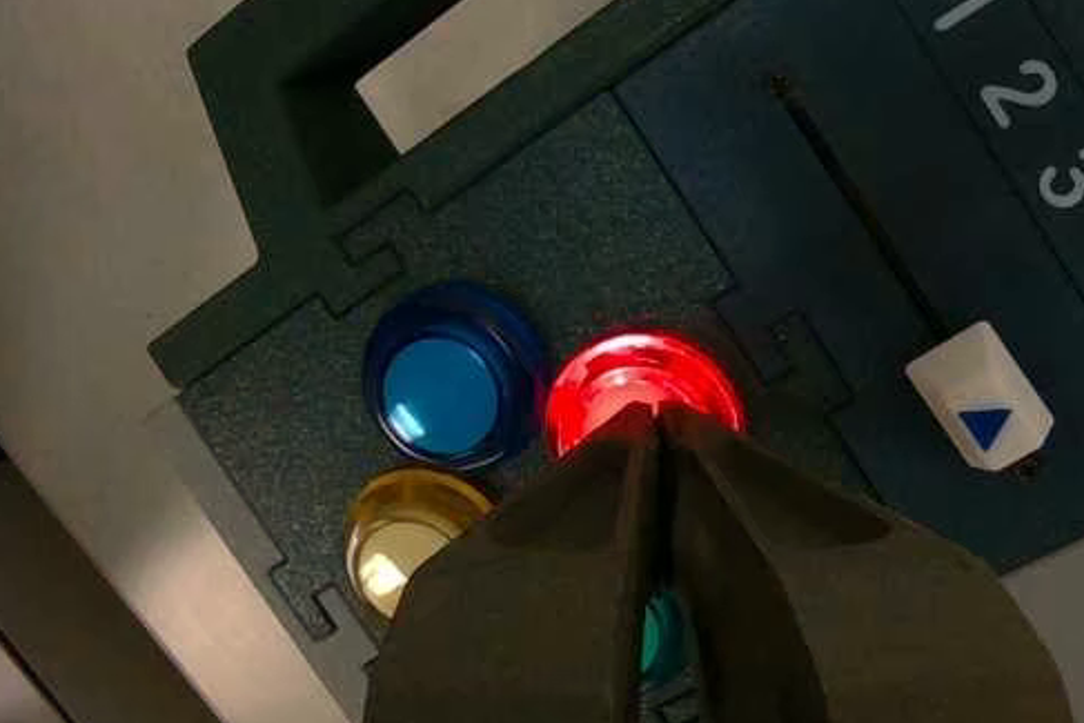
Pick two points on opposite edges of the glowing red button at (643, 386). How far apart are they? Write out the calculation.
True size ≈ 2.9 cm
Endpoints: (546, 401), (726, 375)
Apparent size = √((726 - 546)² + (401 - 375)²) = 182 px
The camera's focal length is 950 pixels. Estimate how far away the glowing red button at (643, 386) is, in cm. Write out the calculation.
Distance = focal length × true size / apparent size = 950 × 2.9 / 182 = 15.1 cm
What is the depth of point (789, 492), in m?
0.101
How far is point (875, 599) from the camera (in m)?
0.076
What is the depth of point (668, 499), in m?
0.126
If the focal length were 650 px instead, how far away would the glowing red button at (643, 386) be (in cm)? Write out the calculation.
Distance = focal length × true size / apparent size = 650 × 2.9 / 182 = 10.4 cm
